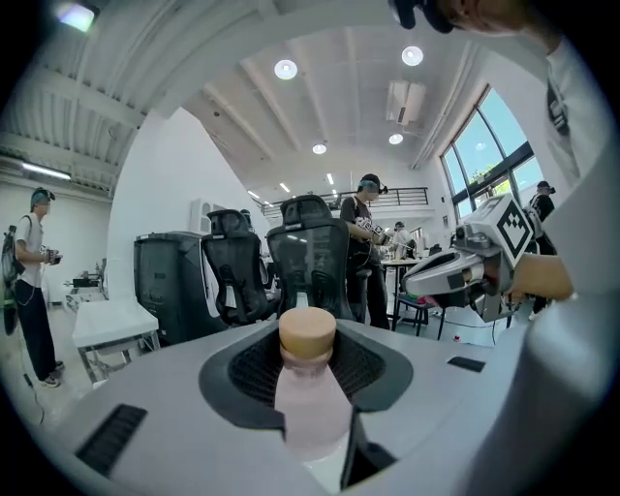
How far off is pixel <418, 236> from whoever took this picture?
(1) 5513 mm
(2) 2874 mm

1

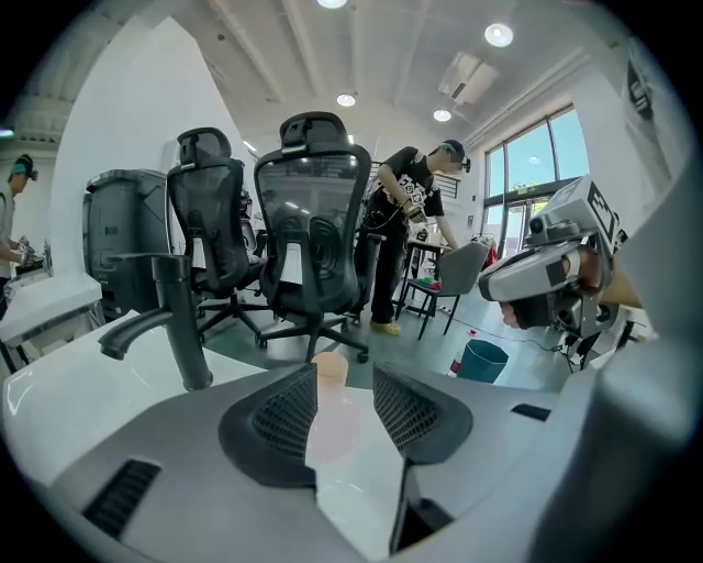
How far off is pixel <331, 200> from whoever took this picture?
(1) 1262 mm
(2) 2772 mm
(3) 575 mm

3

